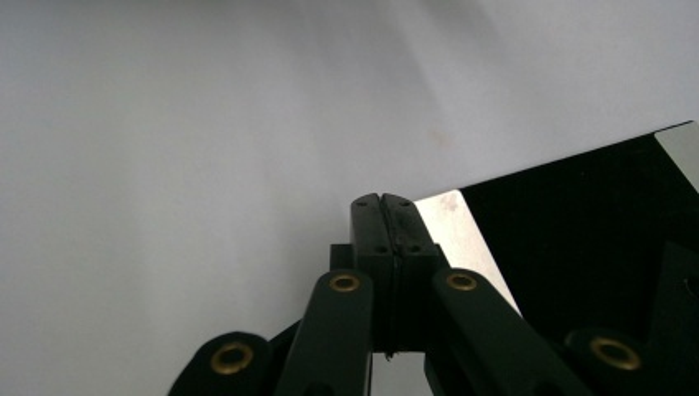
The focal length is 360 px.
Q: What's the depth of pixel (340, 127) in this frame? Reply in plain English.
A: The z-distance from the camera to pixel (340, 127) is 13.3 cm.
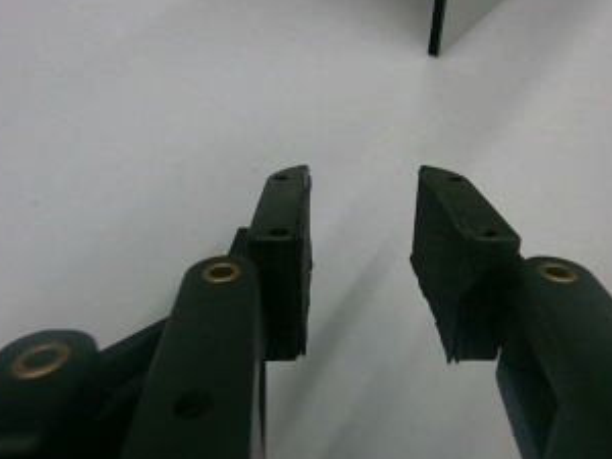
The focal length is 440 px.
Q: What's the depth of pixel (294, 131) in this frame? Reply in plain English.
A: The z-distance from the camera to pixel (294, 131) is 16.6 cm.
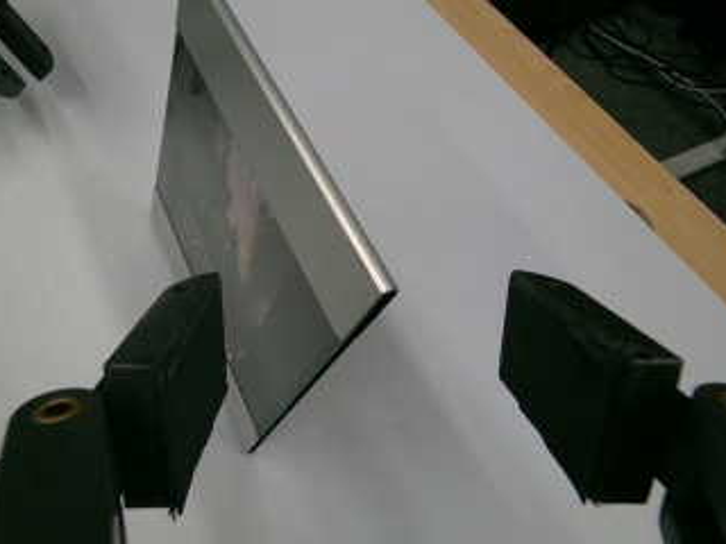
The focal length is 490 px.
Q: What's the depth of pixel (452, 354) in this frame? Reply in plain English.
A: The z-distance from the camera to pixel (452, 354) is 29.9 cm.
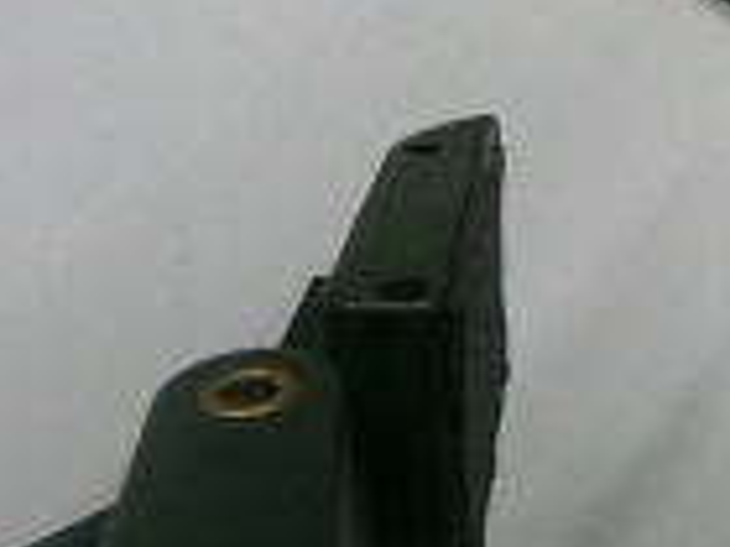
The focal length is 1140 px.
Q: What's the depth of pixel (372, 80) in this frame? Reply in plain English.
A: The z-distance from the camera to pixel (372, 80) is 16.9 cm.
